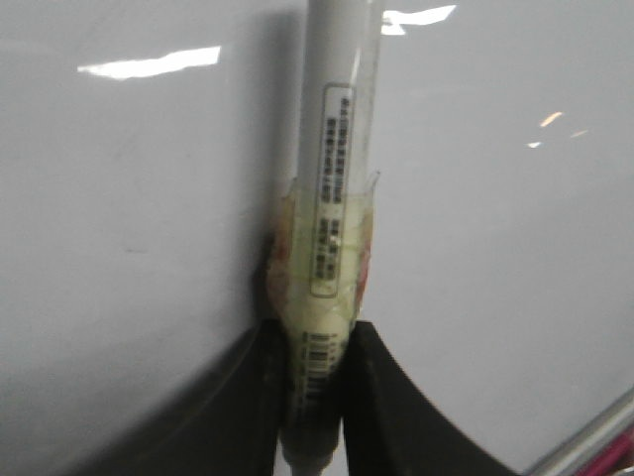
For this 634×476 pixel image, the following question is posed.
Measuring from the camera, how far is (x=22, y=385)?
0.302 feet

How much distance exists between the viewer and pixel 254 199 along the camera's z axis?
10.8cm

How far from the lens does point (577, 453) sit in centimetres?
22.6

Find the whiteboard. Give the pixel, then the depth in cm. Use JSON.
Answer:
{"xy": [495, 198], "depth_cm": 14.7}

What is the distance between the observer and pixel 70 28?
8.0cm

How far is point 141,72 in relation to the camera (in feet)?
0.29

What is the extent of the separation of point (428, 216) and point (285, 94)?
5.4 cm

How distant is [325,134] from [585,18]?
0.11 meters

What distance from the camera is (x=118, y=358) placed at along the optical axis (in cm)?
10.0

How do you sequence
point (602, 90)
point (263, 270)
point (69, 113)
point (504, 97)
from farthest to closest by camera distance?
point (602, 90) → point (504, 97) → point (263, 270) → point (69, 113)

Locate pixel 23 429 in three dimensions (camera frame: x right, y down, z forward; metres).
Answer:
(-0.057, 0.041, 0.095)

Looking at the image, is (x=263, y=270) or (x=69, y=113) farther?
(x=263, y=270)

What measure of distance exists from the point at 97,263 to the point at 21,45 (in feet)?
0.13

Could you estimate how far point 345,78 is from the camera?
0.283 ft

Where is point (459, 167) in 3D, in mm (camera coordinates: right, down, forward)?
(39, -14, 136)

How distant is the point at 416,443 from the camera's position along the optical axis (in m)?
0.07

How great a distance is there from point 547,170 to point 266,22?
0.10 meters

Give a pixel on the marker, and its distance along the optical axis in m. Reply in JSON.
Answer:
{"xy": [336, 149], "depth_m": 0.088}

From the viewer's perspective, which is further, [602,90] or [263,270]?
[602,90]
